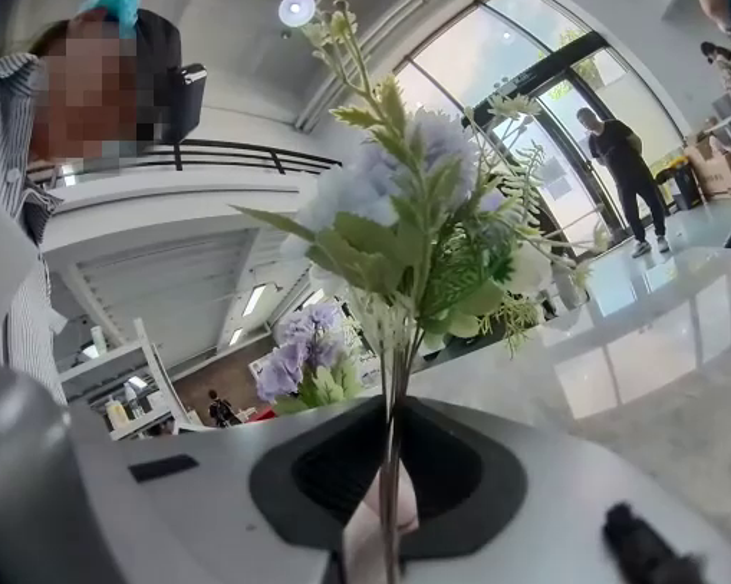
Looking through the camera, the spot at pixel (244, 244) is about 8.7 feet away.
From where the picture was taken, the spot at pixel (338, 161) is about 12.5 feet away.
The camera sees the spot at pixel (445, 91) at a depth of 8.3 feet.
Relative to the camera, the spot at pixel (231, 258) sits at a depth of 9.4 feet.
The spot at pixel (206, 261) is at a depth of 8.3 feet.
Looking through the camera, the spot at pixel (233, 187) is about 6.0 feet away.
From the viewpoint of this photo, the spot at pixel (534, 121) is 6.4 feet away.
